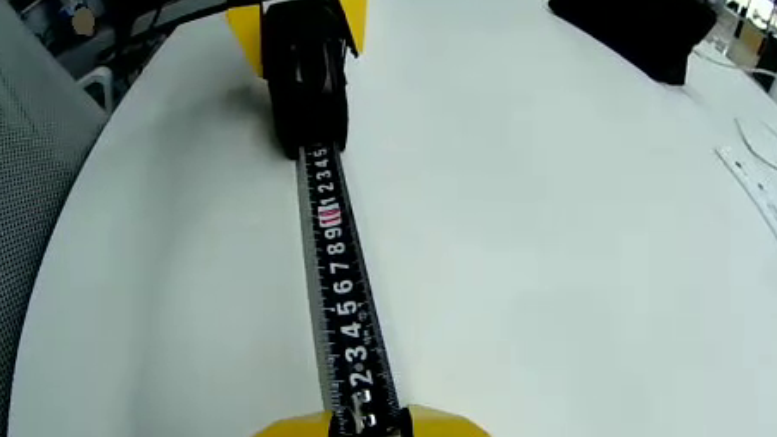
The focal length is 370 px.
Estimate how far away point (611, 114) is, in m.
0.242
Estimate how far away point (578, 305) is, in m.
0.147
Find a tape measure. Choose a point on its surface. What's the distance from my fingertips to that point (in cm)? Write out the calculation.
Where the fingertips would meet: at (370, 407), depth ~ 12.5 cm
Tape measure: at (358, 384), depth ~ 12.6 cm
Ahead = object depth - fingertip depth = 12.6 - 12.5 = 0.1 cm
Right of the fingertips ~ -0.5 cm
Down from the fingertips ~ -0.9 cm
Total distance = sqrt(ahead**2 + right**2 + down**2) = sqrt(0.1**2 + (-0.5)**2 + (-0.9)**2) = 1.0 cm
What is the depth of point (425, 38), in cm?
32.2
